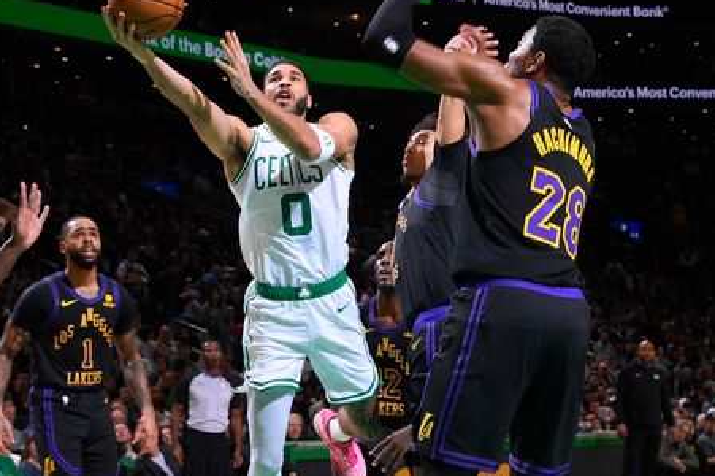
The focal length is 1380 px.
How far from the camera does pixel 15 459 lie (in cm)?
1232

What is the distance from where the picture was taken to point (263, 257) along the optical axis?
703 centimetres

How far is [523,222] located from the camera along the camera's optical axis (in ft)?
15.4

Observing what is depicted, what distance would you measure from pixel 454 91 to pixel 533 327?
2.71ft

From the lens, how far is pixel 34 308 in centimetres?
782

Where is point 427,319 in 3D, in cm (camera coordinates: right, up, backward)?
(32, -38, -644)

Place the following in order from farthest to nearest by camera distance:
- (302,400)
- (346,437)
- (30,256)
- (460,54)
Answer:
1. (30,256)
2. (302,400)
3. (346,437)
4. (460,54)

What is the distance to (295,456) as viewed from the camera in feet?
49.0

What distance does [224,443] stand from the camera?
524 inches

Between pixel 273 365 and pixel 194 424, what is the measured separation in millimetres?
6535

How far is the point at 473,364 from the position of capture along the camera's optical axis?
180 inches

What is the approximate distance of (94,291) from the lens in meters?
8.09

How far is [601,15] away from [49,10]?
1754 centimetres

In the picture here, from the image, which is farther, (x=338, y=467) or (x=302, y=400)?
(x=302, y=400)

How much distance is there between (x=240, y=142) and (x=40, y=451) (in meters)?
2.22

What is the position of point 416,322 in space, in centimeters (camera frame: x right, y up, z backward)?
(28, -40, -651)

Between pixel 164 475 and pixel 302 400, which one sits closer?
pixel 164 475

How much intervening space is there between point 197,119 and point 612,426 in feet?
51.8

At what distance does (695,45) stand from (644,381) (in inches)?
1089

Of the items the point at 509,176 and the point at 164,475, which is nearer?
the point at 509,176

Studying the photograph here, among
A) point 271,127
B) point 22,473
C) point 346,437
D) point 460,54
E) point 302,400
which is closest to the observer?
point 460,54

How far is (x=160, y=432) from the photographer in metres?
13.9

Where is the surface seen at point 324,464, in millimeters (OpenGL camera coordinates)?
(-375, -2547, -15452)
